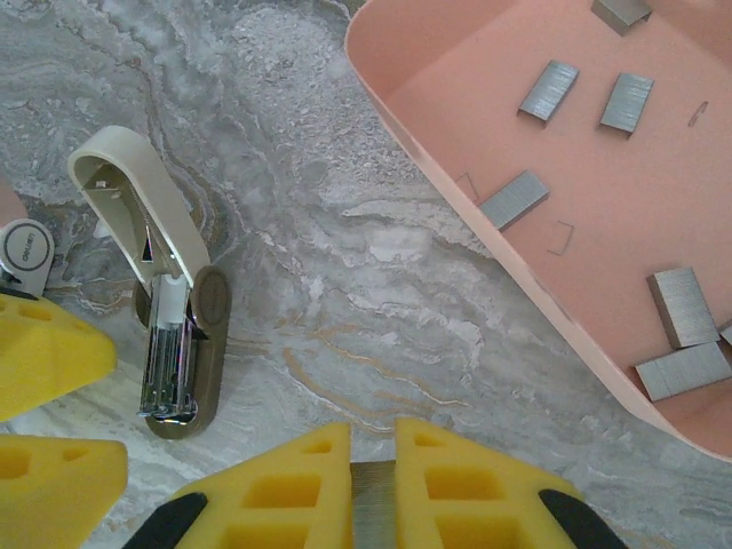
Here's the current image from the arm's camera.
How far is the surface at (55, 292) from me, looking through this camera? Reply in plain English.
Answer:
Approximately 202 mm.
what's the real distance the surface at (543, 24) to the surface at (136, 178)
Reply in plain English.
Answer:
My estimate is 175 mm.
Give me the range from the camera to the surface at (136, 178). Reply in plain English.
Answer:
Its depth is about 134 mm.
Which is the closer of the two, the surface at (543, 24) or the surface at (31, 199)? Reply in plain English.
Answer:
It looks like the surface at (543, 24) is nearer.
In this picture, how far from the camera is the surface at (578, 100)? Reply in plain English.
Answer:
Its depth is about 179 mm.
